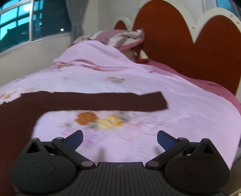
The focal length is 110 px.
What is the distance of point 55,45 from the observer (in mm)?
1438

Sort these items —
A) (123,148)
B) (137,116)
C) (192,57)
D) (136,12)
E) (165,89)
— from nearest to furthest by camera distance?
(123,148), (137,116), (165,89), (192,57), (136,12)

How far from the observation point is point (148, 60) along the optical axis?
2.804ft

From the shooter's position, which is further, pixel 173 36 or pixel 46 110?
pixel 173 36

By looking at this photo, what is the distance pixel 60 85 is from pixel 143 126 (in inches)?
17.65

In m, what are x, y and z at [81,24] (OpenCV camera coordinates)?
(-0.670, -1.327, 1.421)

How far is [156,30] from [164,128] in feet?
2.539

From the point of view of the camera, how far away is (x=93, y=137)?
0.228m

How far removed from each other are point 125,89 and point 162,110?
184mm

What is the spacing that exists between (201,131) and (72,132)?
32.7 cm

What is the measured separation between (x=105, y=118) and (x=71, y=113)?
0.339ft

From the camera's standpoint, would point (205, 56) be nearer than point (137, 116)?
No

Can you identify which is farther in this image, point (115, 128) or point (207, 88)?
point (207, 88)

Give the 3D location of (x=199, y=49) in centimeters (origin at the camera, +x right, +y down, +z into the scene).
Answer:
(46.7, -32.6, 48.3)

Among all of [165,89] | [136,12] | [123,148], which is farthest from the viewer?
[136,12]

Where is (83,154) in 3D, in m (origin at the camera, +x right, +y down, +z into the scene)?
(-0.072, 0.097, 0.190)

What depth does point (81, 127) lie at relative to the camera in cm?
25.4

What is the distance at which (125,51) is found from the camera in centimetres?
78.5

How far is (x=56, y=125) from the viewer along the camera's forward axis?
0.253 meters

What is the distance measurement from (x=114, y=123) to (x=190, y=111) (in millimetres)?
246

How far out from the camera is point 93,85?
47.9 centimetres

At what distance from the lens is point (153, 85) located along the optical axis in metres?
0.481

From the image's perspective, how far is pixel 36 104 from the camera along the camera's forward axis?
12.90 inches
